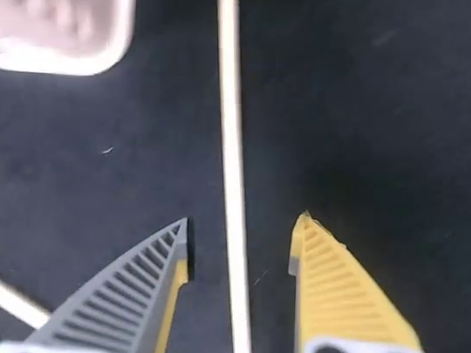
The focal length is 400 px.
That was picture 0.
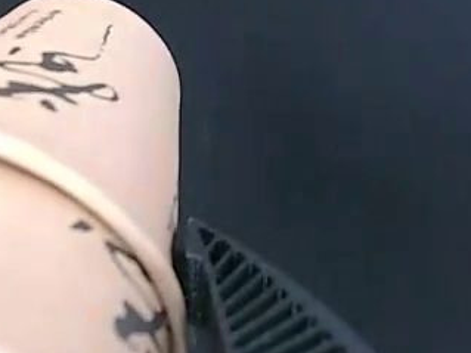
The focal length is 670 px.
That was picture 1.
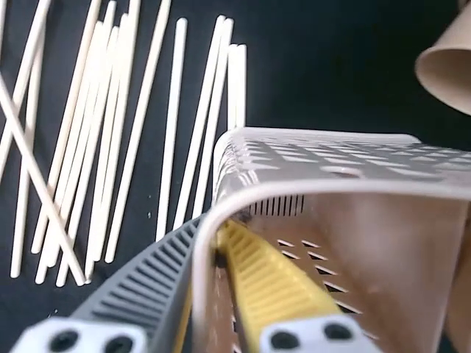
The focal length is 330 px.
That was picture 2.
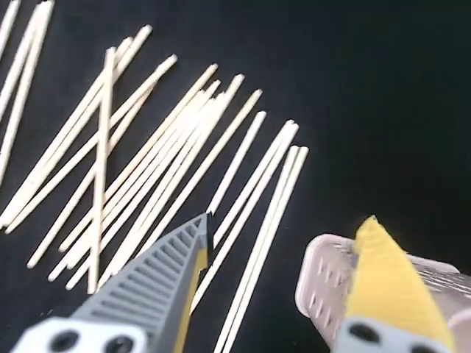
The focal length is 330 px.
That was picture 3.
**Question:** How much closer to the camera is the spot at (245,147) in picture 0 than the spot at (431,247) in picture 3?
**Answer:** 13.1 centimeters

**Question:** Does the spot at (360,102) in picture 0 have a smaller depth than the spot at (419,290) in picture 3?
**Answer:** Nope

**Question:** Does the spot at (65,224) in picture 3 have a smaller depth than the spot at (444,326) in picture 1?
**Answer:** Yep

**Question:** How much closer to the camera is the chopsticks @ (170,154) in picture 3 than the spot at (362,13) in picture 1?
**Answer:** 9.9 centimeters

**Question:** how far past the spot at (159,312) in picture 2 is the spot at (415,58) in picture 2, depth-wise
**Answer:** ~13.2 centimeters

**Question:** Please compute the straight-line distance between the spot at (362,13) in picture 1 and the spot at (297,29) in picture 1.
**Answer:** ~4.0 centimeters

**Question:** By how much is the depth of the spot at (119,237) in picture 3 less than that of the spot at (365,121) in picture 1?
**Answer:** 9.0 centimeters

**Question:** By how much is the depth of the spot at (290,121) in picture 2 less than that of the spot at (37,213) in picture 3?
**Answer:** 4.2 centimeters

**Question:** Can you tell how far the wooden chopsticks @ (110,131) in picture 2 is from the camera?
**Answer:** ~22.7 centimeters

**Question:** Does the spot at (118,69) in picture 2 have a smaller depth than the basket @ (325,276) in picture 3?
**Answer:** Yep

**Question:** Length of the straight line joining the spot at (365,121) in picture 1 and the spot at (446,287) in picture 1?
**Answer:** ~9.5 centimeters

